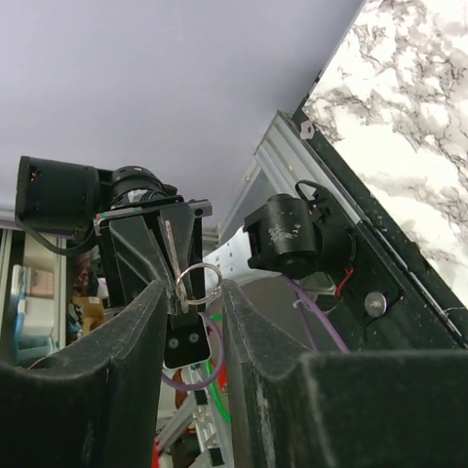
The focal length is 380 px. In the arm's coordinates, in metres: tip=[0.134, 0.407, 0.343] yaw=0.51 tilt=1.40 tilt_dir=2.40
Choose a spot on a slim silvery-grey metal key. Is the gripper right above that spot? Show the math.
Slim silvery-grey metal key: at (171, 249)
Spot straight below the gripper: right of the image
Offset right in the image ≈ -0.057 m
Offset up in the image ≈ 0.034 m
Image right, in the arm's axes = (cos(yaw), sin(yaw)) = (cos(0.51), sin(0.51)) = (0.873, 0.488)
Image up, in the arm's axes = (-sin(yaw), cos(yaw)) = (-0.488, 0.873)
Move = offset right · image right + offset up · image up = -0.057 · (0.873, 0.488) + 0.034 · (-0.488, 0.873) = (-0.066, 0.002) m
Goal = tip + move = (0.134, 0.407) + (-0.066, 0.002) = (0.068, 0.409) m
Length of the move = √((-0.066)² + 0.002²) = 0.066 m
Lined up (within 0.02 m)? 0.066 ≥ 0.02, so no
